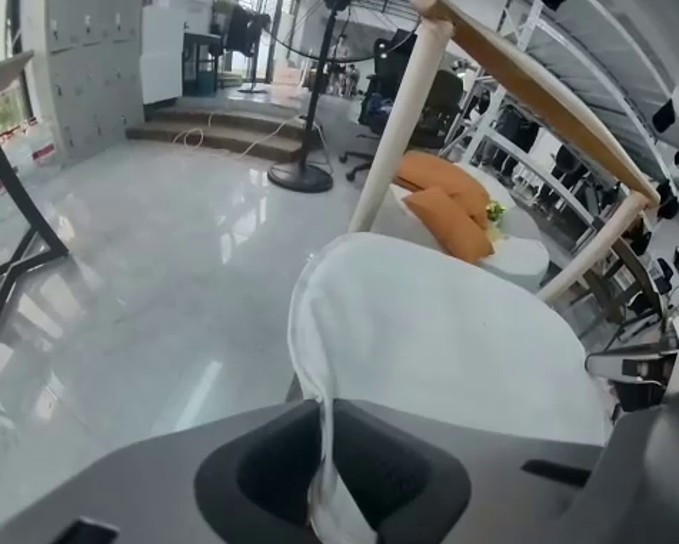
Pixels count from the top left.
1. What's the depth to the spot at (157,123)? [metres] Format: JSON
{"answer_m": 1.505}
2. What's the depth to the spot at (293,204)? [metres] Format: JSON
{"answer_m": 1.104}
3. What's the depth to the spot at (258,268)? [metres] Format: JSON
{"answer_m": 0.742}
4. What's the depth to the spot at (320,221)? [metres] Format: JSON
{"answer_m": 1.053}
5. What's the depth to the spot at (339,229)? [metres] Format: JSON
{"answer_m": 1.047}
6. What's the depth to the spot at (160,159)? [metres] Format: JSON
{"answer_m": 1.196}
